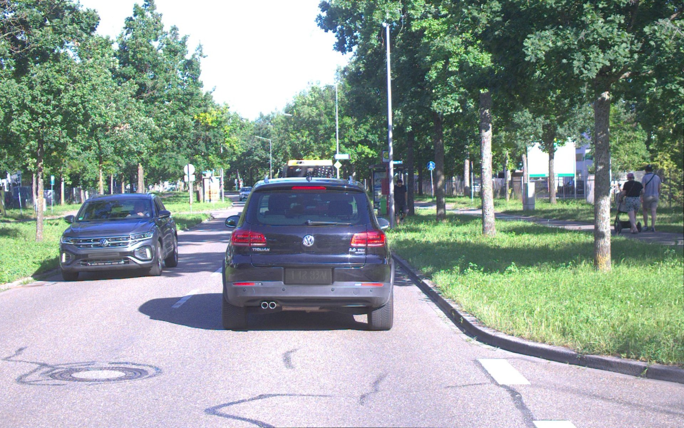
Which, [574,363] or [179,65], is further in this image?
[179,65]

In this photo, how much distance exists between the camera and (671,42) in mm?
15875

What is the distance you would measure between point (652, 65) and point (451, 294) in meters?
4.06

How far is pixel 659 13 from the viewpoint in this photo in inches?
677

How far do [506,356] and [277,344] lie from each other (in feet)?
7.55

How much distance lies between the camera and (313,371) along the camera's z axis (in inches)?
412

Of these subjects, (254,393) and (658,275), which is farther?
(658,275)

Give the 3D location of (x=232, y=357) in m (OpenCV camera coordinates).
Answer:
(-0.98, 1.34, 11.12)

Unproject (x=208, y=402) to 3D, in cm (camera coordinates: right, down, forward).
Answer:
(-96, 140, 894)

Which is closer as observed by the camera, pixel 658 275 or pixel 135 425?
pixel 135 425

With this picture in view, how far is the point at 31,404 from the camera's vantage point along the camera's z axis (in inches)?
350

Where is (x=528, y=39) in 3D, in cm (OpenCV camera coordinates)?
(261, -234, 1691)

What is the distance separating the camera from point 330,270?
1215 centimetres

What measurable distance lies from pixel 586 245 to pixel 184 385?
717 inches

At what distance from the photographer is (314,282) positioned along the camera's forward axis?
1194 cm

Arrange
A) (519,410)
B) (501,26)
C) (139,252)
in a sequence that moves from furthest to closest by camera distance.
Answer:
(139,252), (501,26), (519,410)

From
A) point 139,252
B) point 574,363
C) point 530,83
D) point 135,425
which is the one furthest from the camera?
point 139,252

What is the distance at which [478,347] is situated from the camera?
39.6 ft

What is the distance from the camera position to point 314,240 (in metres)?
12.0

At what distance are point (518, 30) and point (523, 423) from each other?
9454mm

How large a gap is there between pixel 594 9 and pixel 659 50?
1071mm

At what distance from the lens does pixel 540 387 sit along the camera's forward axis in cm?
967

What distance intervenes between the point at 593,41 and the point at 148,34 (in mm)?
43215
